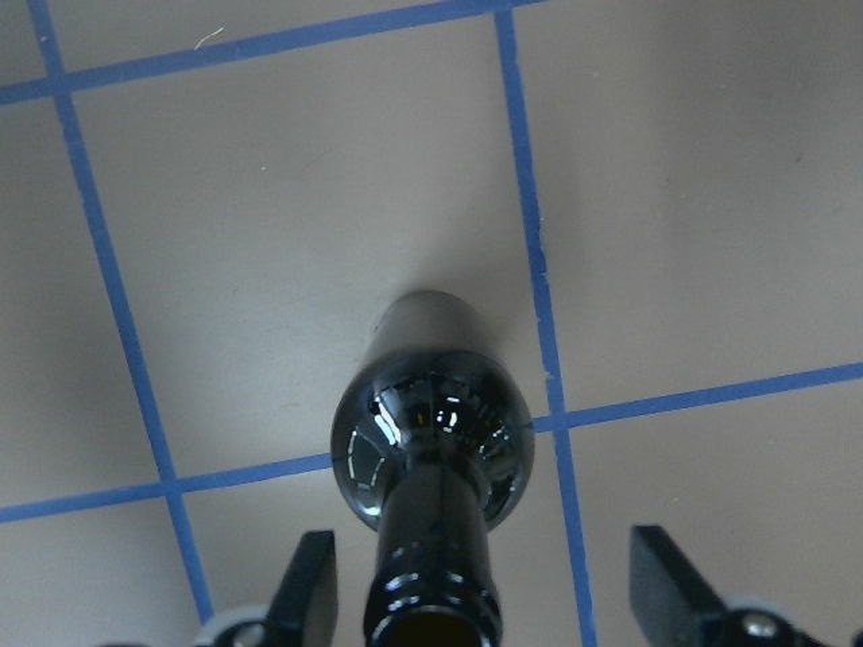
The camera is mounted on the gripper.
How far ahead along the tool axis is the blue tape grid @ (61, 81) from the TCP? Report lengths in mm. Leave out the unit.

190

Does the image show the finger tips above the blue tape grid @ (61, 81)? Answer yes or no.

No.

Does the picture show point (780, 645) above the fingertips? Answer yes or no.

No.

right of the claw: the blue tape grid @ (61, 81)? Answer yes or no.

No.

